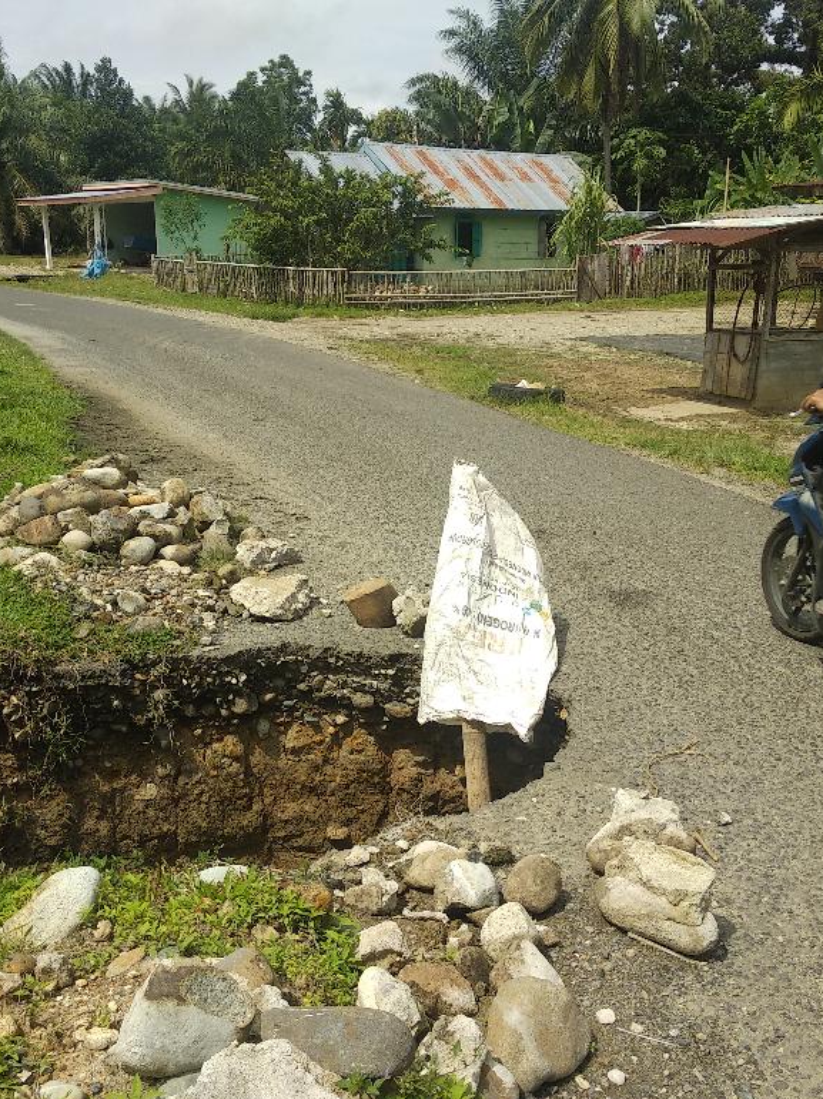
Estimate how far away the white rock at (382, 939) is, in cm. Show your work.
Opposite edges: (355, 950), (409, 950)
Physical span: about 15.8 cm
Apparent span = 409 - 355 = 54 px
Focal length: about 1080 px
Distance from the camera = focal length * physical span / apparent span = 1080 * 15.8 / 54 = 316.0 cm
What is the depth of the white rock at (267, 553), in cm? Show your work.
Opposite edges: (234, 558), (298, 552)
Physical span: about 35.0 cm
Apparent span = sqrt((298 - 234)^2 + (558 - 552)^2) = 64 px
Distance from the camera = focal length * physical span / apparent span = 1080 * 35.0 / 64 = 590.6 cm
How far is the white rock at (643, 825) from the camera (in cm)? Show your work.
Opposite edges: (585, 846), (695, 846)
Physical span: about 34.9 cm
Apparent span = 695 - 585 = 110 px
Distance from the camera = focal length * physical span / apparent span = 1080 * 34.9 / 110 = 342.7 cm
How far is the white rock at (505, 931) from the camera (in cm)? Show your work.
Opposite edges: (480, 945), (530, 915)
Physical span: about 16.9 cm
Apparent span = sqrt((530 - 480)^2 + (945 - 915)^2) = 58 px
Distance from the camera = focal length * physical span / apparent span = 1080 * 16.9 / 58 = 314.7 cm
